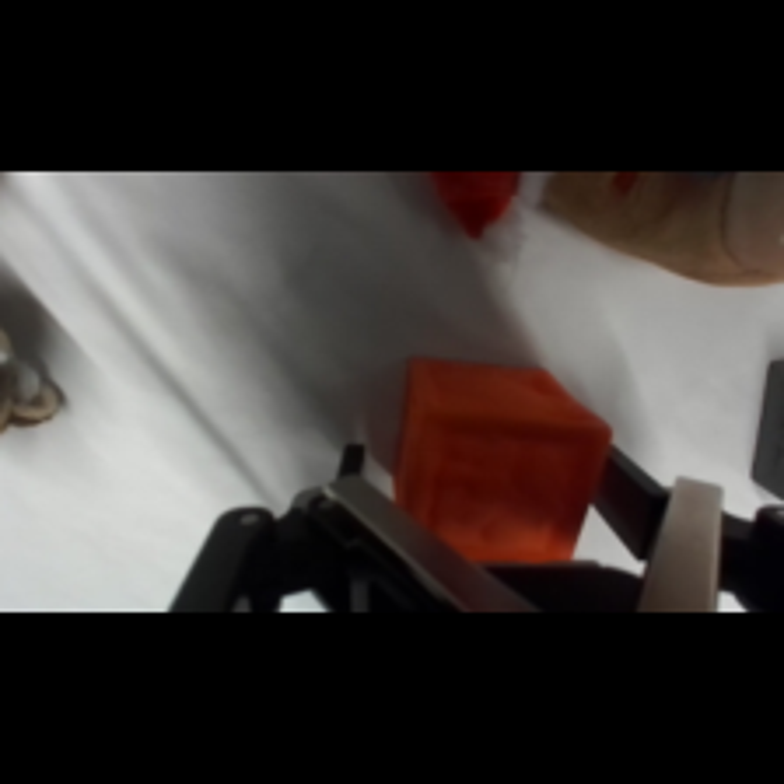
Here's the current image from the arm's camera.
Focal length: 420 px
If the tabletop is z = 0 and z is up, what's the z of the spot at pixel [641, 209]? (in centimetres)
5.2 cm
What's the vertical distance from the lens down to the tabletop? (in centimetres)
15.8 cm
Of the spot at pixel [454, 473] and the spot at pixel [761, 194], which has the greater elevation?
The spot at pixel [761, 194]
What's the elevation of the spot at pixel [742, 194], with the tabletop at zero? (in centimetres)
6.8 cm
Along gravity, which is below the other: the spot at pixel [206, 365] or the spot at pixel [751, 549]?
The spot at pixel [206, 365]
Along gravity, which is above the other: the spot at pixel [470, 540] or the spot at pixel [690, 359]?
The spot at pixel [470, 540]
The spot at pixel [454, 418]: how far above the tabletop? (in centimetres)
4.9 cm
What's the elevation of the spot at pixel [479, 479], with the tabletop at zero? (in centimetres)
5.0 cm
